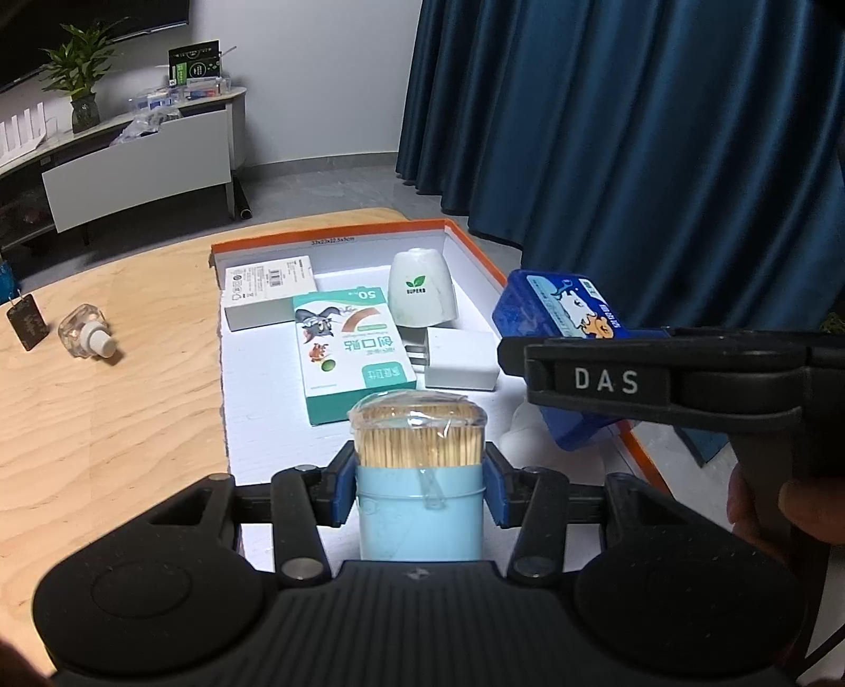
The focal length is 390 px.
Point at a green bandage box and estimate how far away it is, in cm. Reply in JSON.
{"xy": [351, 352], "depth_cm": 24.3}
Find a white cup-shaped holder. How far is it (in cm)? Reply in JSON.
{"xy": [423, 288], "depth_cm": 27.8}
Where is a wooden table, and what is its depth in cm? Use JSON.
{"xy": [106, 412], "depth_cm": 21.5}
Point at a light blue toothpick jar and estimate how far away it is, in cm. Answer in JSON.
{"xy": [419, 502], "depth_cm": 11.0}
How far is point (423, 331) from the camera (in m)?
0.30
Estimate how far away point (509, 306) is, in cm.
18.5
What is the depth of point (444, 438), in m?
0.12
